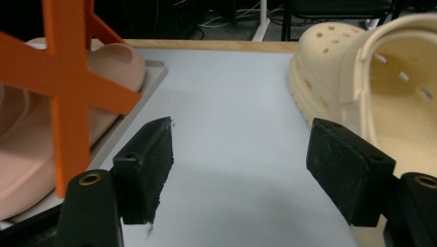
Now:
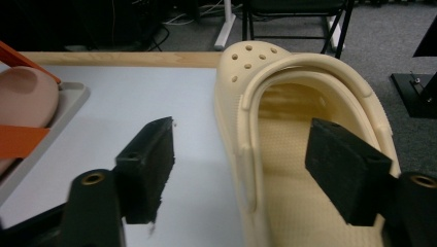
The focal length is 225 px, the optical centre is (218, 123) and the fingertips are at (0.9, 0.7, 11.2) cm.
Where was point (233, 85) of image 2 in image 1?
[325, 56]
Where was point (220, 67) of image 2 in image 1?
[302, 44]
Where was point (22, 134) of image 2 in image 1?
[126, 94]
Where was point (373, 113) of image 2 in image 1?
out of view
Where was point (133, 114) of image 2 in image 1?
[211, 88]
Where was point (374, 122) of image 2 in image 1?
out of view
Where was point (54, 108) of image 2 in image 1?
[142, 79]
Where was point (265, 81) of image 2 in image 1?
[379, 39]
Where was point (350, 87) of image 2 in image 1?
out of view
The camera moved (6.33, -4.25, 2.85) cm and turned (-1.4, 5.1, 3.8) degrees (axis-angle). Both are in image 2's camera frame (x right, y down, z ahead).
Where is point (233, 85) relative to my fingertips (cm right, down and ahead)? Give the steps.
Match in image 1: (325, 56)
Lens distortion: small
Corrected for the turn = (325, 56) rotated by (1.4, -5.1, -3.8) degrees = (297, 46)
Shift in x = 297 - 233 = 64 px
Pixels from centre = 297 - 218 = 79 px
Depth = (focal length · move right - pixels from centre · move ahead) / shift = (225 · 6.33 - 79 · 2.85) / 64 = (1424.25 - 225.15) / 64 = 1199.1 / 64 = 18.7 cm
Right of the camera = (x - centre x) · depth / focal length = (233 - 218) · 18.7 / 225 = 1.2 cm
Down from the camera = (y - centre y) · depth / focal length = (85 - 123) · 18.7 / 225 = -3.2 cm
Offset = (right, down, depth) - fingertips = (1.2, -3.2, 18.7) - (0.9, 0.7, 11.2) = (0.3, -3.9, 7.5) cm
If I closed now, would that point be between the fingertips? no
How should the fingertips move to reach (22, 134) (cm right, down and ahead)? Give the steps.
Match in image 1: (126, 94)
Lens distortion: small
Corrected for the turn = (126, 94) rotated by (1.4, -5.1, -3.8) degrees = (99, 94)
Shift in x = 99 - 22 = 77 px
Pixels from centre = 99 - 218 = -119 px
Depth = (focal length · move right - pixels from centre · move ahead) / shift = (225 · 6.33 - (-119) · 2.85) / 77 = (1424.25 - (-339.15)) / 77 = 1763.4 / 77 = 22.9 cm
Right of the camera ≈ -20.2 cm
Down from the camera ≈ 1.1 cm
Offset = (right, down, depth) - fingertips = (-20.2, 1.1, 22.9) - (0.9, 0.7, 11.2) = (-21.1, 0.4, 11.7) cm
If I closed now, would that point be between the fingertips? no
